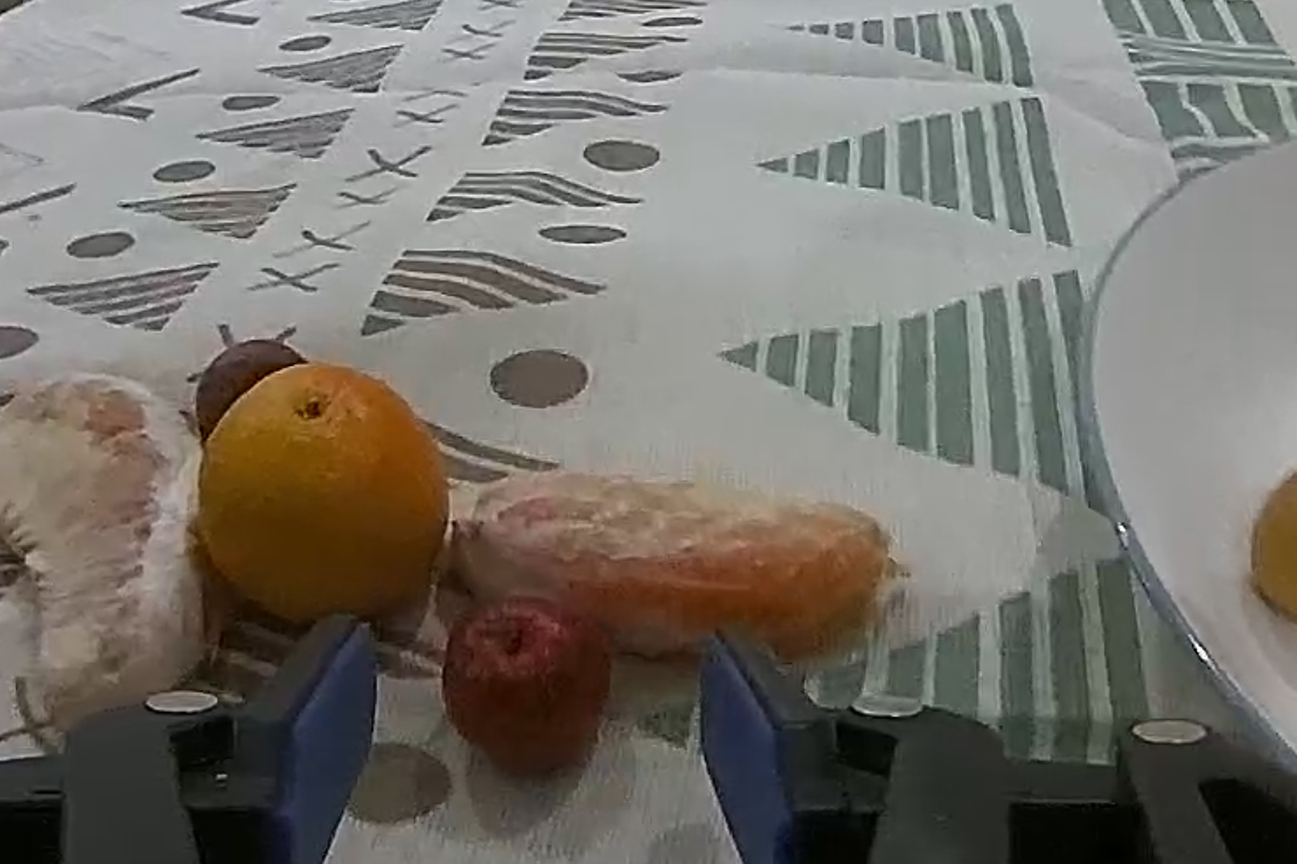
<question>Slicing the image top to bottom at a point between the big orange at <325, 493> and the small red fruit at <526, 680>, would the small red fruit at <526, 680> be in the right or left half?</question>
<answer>Right</answer>
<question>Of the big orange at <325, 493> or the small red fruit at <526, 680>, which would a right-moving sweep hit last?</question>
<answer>The small red fruit</answer>
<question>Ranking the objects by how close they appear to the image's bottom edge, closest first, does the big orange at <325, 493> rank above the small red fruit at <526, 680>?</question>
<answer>No</answer>
